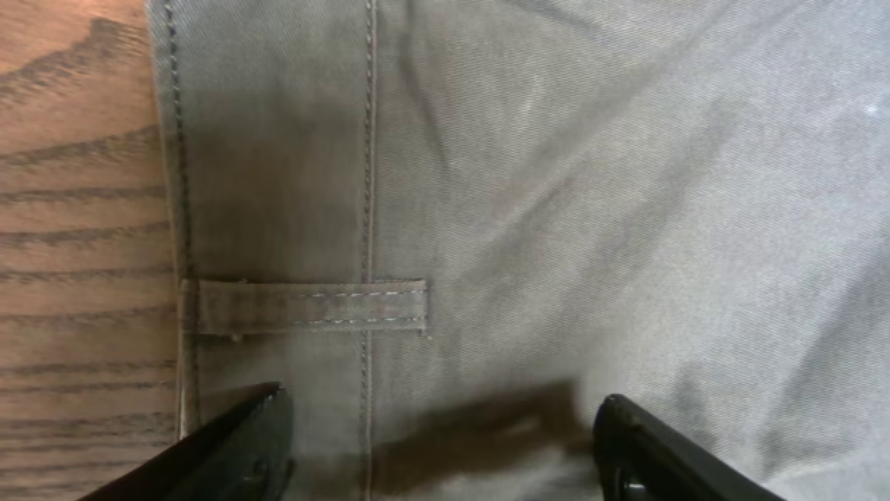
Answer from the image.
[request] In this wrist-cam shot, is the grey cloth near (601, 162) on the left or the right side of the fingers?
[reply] Right, no doubt.
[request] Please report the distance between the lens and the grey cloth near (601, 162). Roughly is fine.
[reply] It's 105 millimeters away.
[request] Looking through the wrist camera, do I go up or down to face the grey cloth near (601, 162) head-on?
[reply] Up, toward the grey cloth near (601, 162).
